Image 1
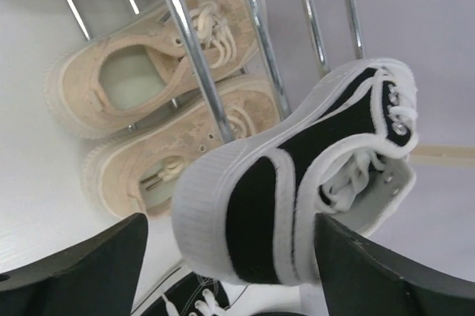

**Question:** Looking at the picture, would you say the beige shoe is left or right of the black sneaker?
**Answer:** left

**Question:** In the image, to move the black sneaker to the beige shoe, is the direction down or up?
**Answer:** up

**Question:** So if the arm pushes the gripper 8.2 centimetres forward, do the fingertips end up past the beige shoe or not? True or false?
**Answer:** false

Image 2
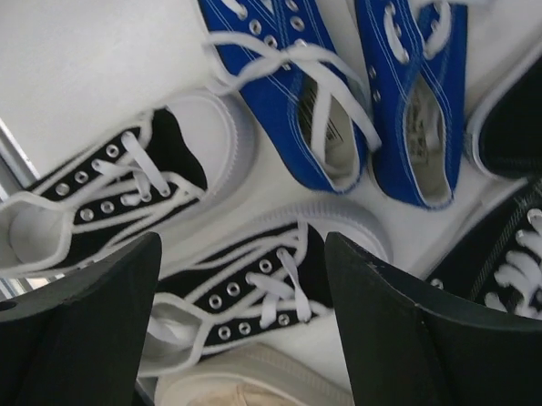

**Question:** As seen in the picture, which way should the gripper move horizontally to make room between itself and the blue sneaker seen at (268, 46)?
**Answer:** left

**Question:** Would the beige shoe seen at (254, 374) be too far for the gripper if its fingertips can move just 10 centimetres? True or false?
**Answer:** true

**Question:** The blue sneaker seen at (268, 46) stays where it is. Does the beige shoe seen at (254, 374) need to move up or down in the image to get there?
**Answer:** up

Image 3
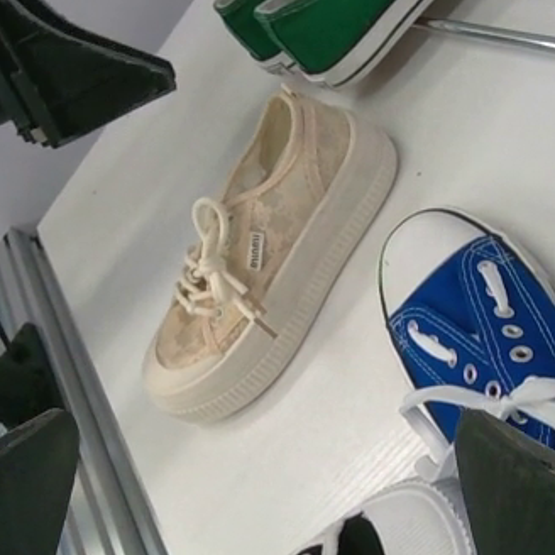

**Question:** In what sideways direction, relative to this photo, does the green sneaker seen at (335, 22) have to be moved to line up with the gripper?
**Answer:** left

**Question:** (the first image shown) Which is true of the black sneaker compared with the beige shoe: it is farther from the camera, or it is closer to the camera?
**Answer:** closer

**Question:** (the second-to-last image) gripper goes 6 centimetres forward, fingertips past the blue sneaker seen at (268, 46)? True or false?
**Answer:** false

